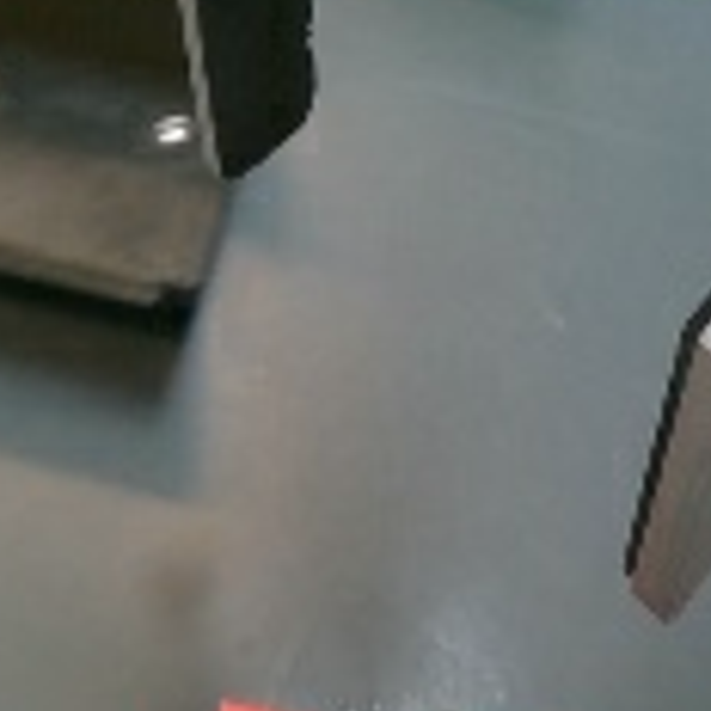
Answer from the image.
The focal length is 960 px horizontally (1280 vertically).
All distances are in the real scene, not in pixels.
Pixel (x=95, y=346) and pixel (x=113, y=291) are 4.0 centimetres apart.
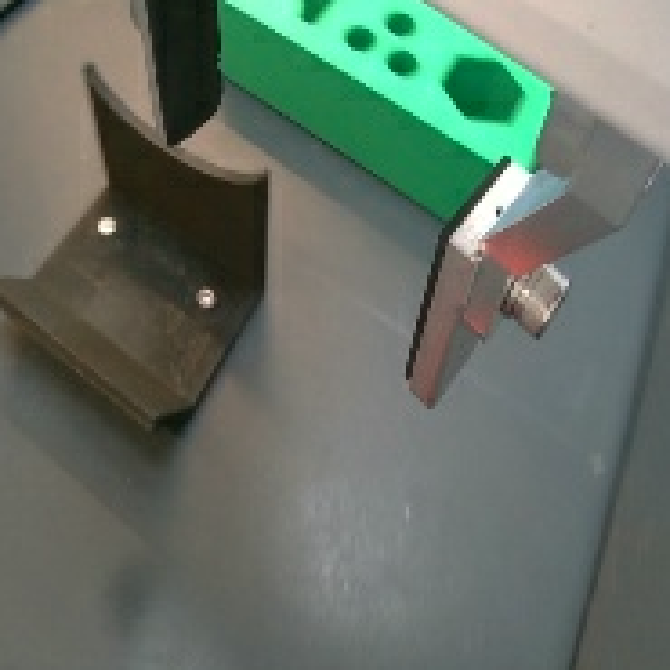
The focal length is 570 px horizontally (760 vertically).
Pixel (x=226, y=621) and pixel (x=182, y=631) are 2.0 centimetres apart.
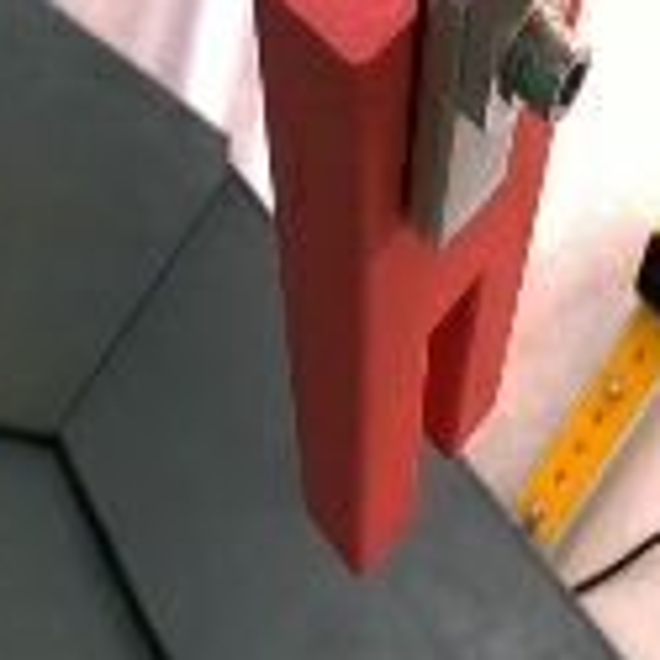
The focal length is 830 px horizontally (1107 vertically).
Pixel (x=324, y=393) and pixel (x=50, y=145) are 38.4 centimetres apart.
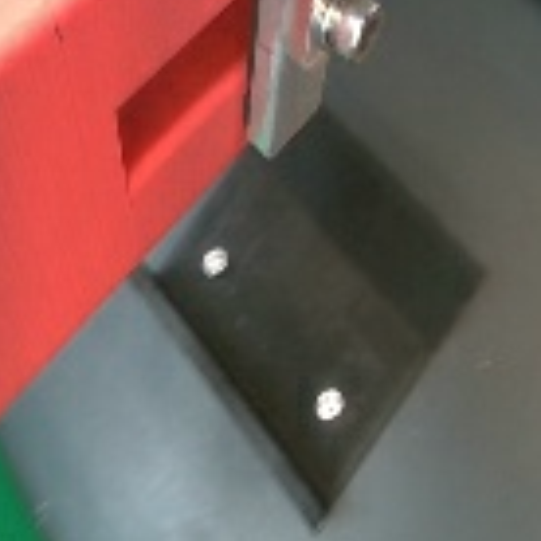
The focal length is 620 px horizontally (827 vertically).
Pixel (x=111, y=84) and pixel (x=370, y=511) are 23.1 centimetres apart.
